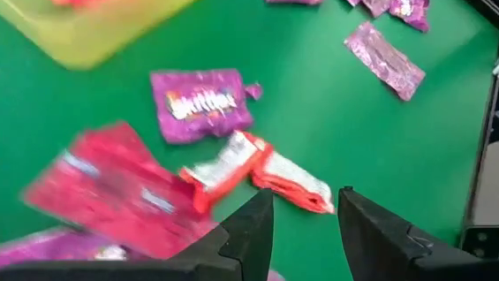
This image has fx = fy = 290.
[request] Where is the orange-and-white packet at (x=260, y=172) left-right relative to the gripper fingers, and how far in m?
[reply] 0.029 to the left
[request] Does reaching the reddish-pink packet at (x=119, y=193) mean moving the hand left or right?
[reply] left
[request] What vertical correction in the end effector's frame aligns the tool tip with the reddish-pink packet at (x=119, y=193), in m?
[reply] 0.042 down
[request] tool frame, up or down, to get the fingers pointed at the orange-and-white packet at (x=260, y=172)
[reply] down
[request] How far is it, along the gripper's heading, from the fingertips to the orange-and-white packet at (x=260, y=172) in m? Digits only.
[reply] 0.134
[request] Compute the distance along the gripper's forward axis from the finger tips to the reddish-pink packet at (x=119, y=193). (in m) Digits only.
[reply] 0.081
